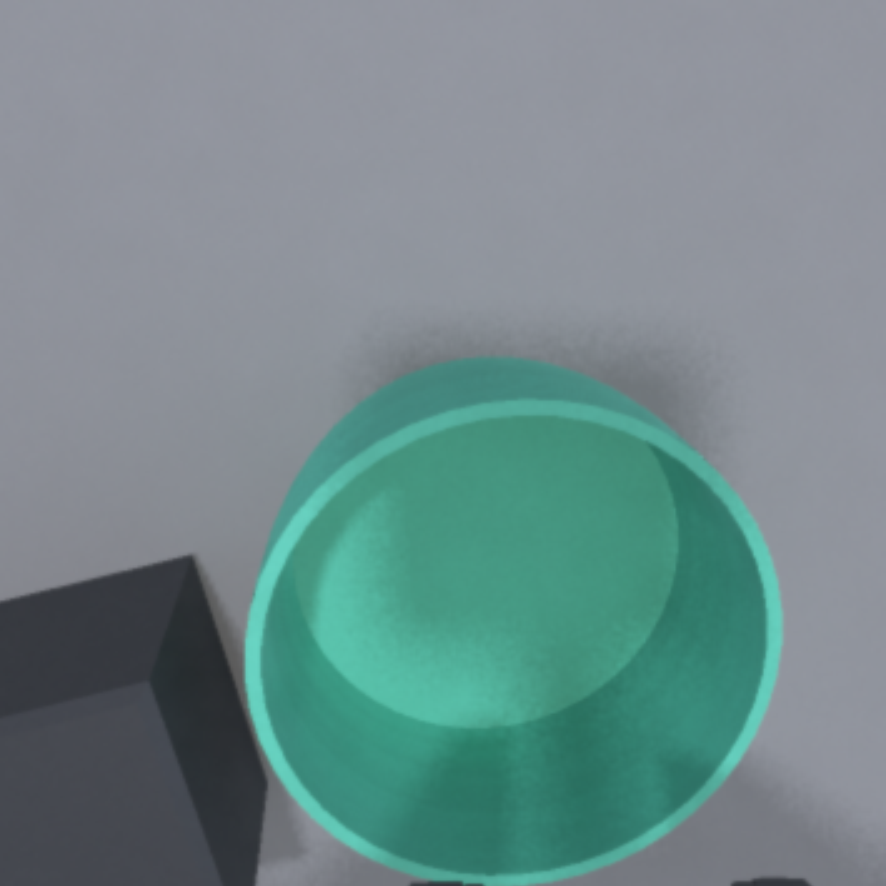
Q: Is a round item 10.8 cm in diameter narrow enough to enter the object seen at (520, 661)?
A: no
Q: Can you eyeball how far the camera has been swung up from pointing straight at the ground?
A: about 18°
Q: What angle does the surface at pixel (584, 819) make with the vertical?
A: about 1°
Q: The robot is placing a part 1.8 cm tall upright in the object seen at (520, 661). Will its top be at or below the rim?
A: yes
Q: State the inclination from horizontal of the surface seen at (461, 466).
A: about 0°
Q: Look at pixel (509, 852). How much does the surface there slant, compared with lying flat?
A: about 90°
